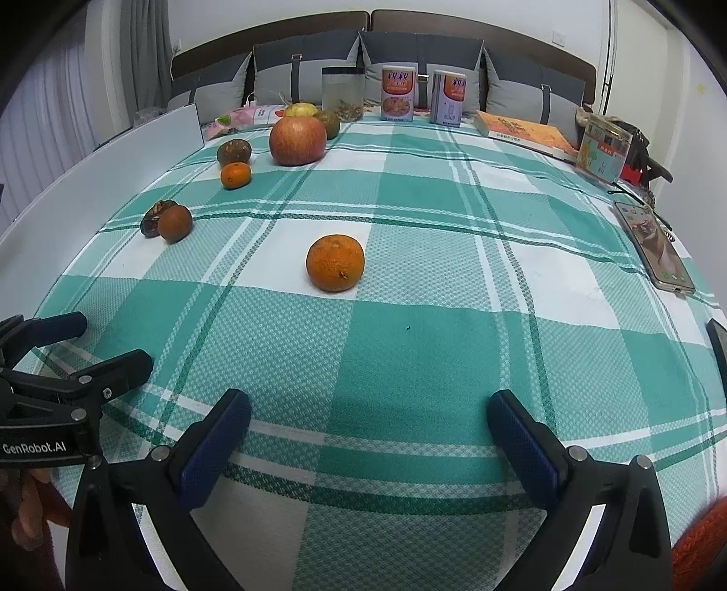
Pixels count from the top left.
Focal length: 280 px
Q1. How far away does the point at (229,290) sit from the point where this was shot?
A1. approximately 15.3 cm

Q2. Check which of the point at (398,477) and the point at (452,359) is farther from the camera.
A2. the point at (452,359)

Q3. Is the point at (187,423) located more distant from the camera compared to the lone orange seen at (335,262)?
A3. no

